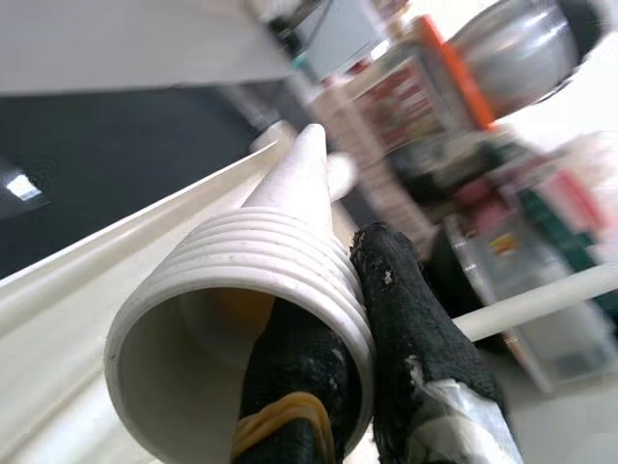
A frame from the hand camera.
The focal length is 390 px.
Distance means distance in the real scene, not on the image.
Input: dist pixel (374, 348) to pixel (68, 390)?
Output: about 16.0 cm
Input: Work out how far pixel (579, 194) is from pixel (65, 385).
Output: about 129.3 cm
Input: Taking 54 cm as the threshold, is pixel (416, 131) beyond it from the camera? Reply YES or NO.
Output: YES
